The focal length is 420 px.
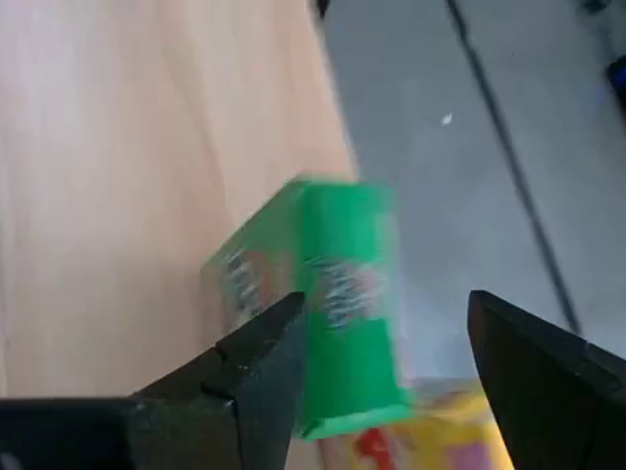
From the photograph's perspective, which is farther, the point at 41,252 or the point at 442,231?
the point at 442,231

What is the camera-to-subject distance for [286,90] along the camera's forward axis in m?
0.29

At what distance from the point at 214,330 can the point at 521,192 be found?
177.7 centimetres

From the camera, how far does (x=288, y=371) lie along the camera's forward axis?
0.277 ft

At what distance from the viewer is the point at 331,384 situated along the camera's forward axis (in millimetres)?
113

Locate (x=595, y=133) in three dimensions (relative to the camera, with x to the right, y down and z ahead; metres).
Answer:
(1.469, -0.527, 2.051)

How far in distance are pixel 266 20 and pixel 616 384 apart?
31.0cm

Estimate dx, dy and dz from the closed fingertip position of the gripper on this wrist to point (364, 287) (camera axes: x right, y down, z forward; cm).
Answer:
(-0.6, -0.3, 1.5)

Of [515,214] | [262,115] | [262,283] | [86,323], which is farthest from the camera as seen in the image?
[515,214]

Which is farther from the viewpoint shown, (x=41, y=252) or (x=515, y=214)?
(x=515, y=214)

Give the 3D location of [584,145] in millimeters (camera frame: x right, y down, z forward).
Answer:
(1365, -449, 1985)

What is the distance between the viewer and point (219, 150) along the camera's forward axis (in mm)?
260

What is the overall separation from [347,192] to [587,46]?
292.1cm

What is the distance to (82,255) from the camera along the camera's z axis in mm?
223

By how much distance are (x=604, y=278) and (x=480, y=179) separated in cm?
72.6

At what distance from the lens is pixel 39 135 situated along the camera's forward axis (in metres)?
0.23

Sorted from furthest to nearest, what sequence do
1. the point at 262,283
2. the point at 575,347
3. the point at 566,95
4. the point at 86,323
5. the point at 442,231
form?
the point at 566,95 > the point at 442,231 > the point at 86,323 > the point at 262,283 > the point at 575,347

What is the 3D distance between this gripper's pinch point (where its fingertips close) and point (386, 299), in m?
0.02

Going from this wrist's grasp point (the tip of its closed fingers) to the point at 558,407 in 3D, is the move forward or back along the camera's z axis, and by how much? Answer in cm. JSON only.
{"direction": "back", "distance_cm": 4.4}

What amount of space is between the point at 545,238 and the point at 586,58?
1.33 m

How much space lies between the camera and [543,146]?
6.120 ft

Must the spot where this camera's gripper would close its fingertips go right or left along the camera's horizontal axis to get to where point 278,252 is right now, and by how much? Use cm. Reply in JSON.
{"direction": "left", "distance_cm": 3.3}

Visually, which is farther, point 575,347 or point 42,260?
point 42,260

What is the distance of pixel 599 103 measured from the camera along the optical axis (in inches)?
85.00

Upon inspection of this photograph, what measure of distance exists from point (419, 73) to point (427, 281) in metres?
0.91

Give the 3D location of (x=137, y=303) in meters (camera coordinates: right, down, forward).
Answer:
(-0.089, 0.035, 0.224)

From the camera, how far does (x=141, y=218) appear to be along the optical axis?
0.24 m
